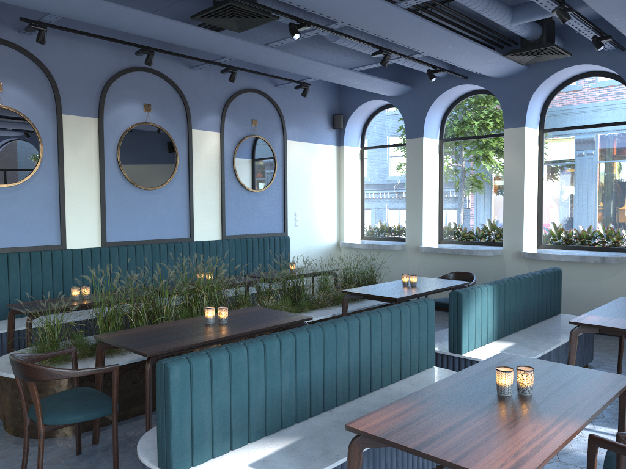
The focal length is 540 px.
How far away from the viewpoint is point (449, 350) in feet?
14.2

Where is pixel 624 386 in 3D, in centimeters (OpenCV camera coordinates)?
(149, 73, 259)

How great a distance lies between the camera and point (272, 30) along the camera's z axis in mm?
7028

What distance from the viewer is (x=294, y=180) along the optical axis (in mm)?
8818

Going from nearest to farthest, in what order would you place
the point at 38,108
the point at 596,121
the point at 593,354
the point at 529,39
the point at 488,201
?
the point at 593,354 < the point at 38,108 < the point at 529,39 < the point at 596,121 < the point at 488,201

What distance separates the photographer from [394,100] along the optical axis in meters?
8.76

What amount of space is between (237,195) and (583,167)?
190 inches

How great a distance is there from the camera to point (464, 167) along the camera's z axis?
334 inches

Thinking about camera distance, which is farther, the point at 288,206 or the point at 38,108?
the point at 288,206

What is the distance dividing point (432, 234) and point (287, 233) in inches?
91.6

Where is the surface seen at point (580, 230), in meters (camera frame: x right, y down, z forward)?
(3.64, -0.05, 7.37)

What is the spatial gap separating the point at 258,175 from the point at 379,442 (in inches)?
256

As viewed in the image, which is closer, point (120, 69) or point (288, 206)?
point (120, 69)

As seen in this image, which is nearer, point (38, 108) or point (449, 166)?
point (38, 108)

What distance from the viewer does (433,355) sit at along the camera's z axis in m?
3.93

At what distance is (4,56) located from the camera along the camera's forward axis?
18.6 ft

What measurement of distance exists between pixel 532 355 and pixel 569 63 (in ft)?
14.4

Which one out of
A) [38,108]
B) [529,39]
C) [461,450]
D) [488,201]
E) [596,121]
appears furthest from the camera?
[488,201]

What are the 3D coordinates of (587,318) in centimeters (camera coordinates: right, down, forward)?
(210, 64, 415)

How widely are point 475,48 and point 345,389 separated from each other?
4.63 metres

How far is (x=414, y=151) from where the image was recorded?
854 centimetres

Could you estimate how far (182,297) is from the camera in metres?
5.13

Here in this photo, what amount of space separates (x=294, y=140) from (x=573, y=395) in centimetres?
687
